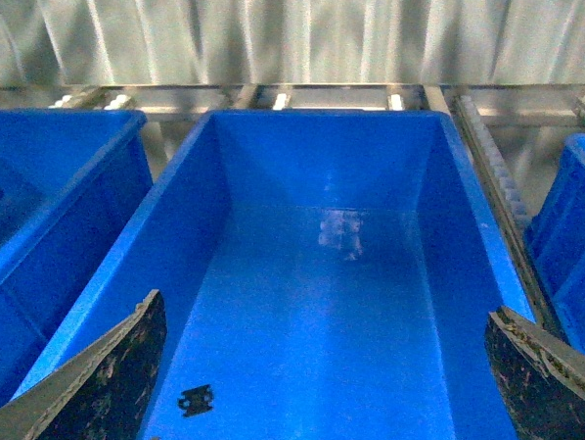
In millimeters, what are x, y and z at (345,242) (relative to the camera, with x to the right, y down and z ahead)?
(86, 36, 627)

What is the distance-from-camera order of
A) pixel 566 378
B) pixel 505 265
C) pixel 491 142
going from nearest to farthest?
pixel 566 378 → pixel 505 265 → pixel 491 142

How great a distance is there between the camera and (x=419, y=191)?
655mm

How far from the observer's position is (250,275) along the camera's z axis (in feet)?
1.88

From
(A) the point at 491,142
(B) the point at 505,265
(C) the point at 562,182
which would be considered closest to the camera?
(B) the point at 505,265

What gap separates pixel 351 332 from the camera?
48.5 cm

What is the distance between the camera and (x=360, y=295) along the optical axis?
1.756ft

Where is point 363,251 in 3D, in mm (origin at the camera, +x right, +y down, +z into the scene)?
(111, 49, 609)

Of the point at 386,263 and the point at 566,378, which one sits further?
the point at 386,263

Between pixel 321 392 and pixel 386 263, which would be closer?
pixel 321 392

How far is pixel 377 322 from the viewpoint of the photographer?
0.49 meters

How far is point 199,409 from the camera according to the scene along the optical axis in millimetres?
409

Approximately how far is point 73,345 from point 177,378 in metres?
0.17

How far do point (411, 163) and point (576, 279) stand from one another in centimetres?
28.3

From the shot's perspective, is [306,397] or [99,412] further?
[306,397]

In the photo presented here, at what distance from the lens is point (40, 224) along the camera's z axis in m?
0.40

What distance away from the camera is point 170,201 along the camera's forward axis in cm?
47.6

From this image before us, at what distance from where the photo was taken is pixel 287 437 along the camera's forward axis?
1.264 feet

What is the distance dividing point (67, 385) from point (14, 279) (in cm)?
38.8

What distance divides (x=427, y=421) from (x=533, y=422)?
1.202 ft

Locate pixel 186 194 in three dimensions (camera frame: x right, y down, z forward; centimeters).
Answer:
(-14.2, -3.4, 52.3)

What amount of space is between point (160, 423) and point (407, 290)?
0.35m

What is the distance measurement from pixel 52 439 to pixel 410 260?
0.57 meters
